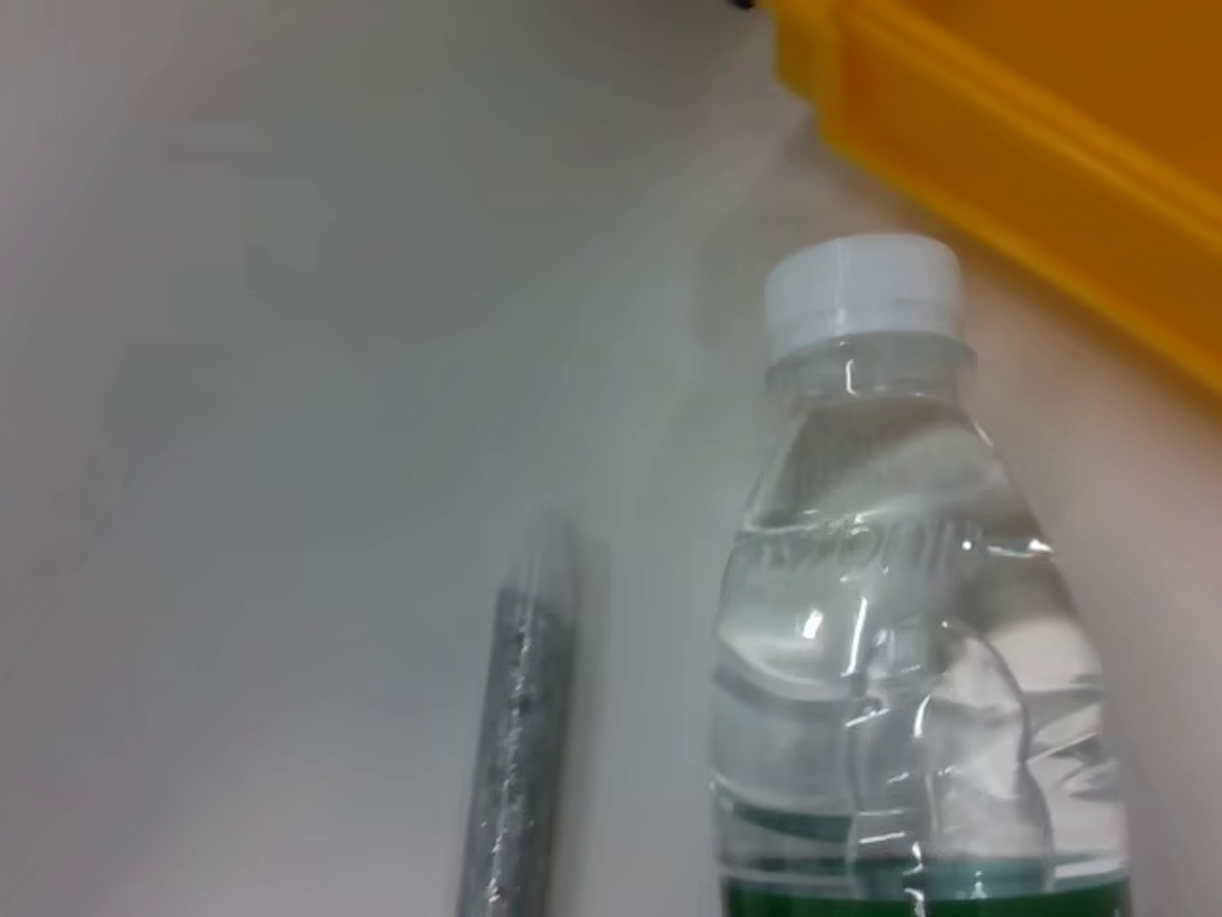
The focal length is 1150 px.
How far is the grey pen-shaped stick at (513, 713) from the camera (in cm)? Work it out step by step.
True size ≈ 1.6 cm
Edge pixels: (483, 710), (568, 720)
Size in the image = sqrt((568 - 483)^2 + (720 - 710)^2) = 86 px
Distance = focal length * true size / size in the image = 1150 * 1.6 / 86 = 21.4 cm
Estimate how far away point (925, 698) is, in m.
0.16
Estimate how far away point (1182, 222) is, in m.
0.16
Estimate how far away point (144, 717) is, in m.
0.22
